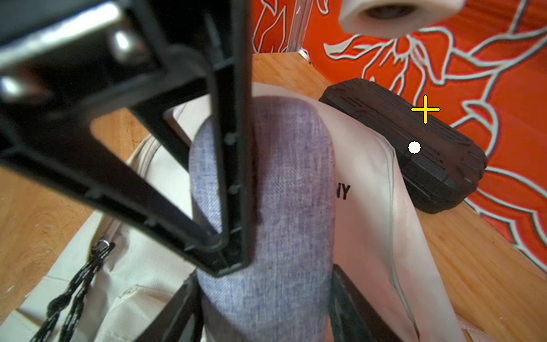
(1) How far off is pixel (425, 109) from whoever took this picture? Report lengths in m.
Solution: 0.361 m
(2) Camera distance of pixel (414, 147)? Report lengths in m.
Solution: 0.268 m
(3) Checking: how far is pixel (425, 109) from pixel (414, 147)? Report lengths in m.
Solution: 0.152 m
